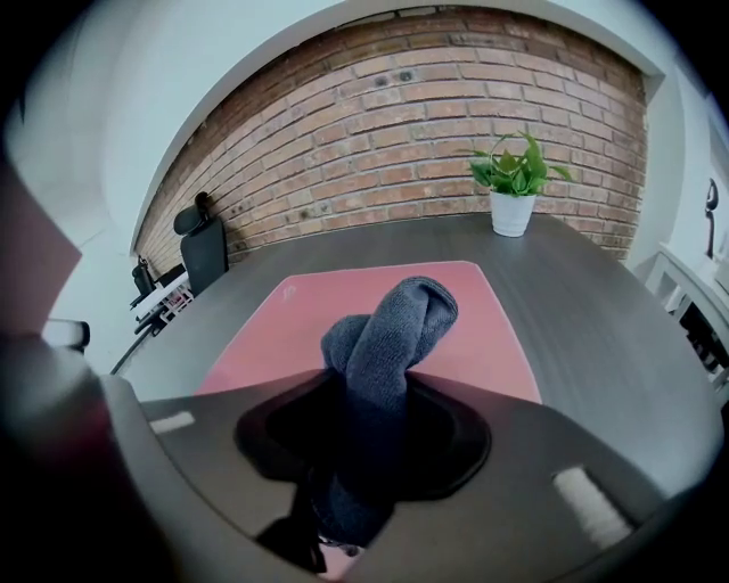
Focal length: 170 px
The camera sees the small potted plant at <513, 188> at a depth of 261 millimeters.
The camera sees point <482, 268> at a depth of 256 millimeters.
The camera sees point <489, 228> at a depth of 374 millimeters.
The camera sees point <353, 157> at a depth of 477 millimeters.
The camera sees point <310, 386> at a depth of 75 millimeters.
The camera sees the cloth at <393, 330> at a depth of 84 millimeters.
